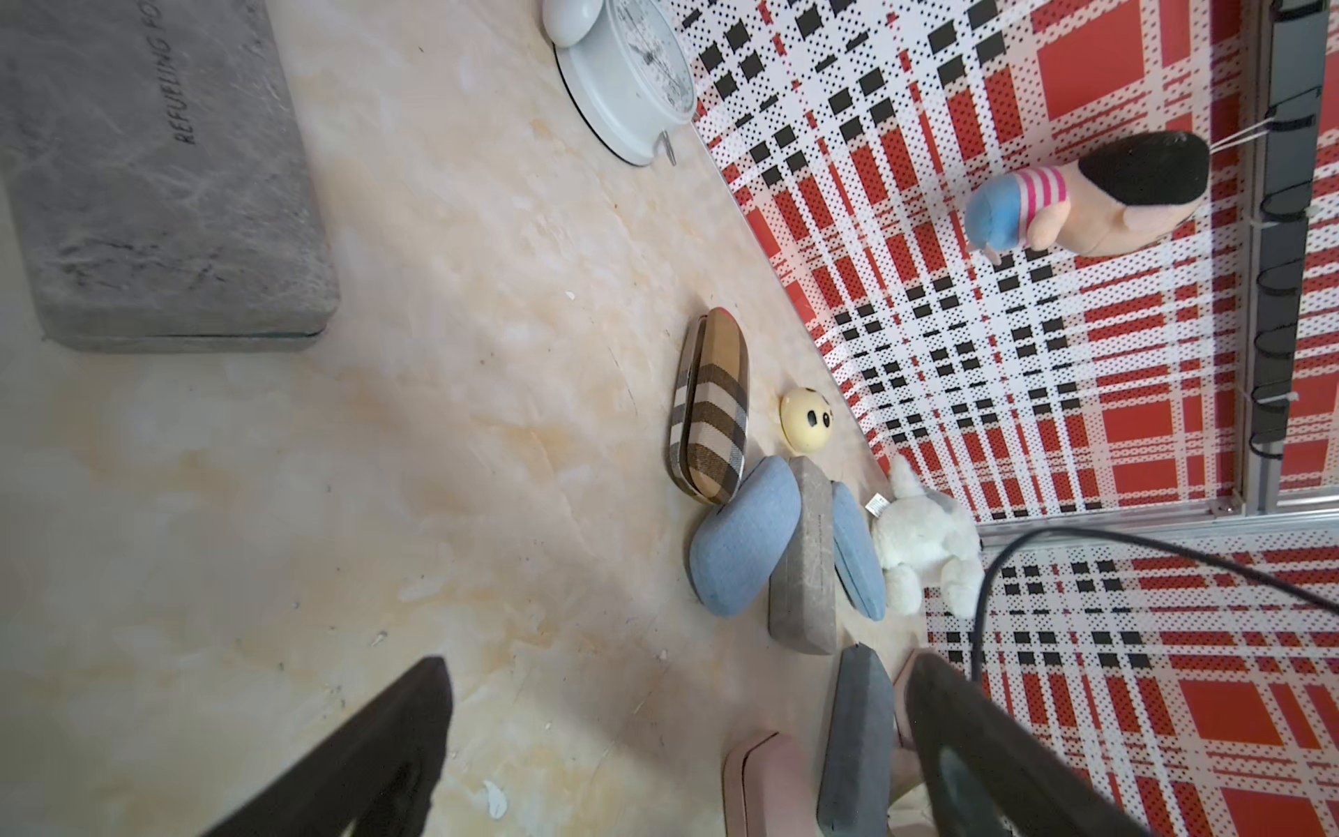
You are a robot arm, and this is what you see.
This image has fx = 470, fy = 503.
Looking at the plaid case at pixel [713, 405], how wide is it, in meters? Format: JSON -> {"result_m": 0.056}
Estimate the real-world distance between the grey marbled case at pixel [159, 182] and the plaid case at pixel [713, 405]. [meters] Format: JSON -> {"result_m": 0.272}
How long is the plaid case at pixel [713, 405] at its longest point, in meters? Format: JSON -> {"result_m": 0.150}
Please tell me the depth of the plaid case at pixel [713, 405] as seen from the camera. [meters] Format: JSON -> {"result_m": 0.335}
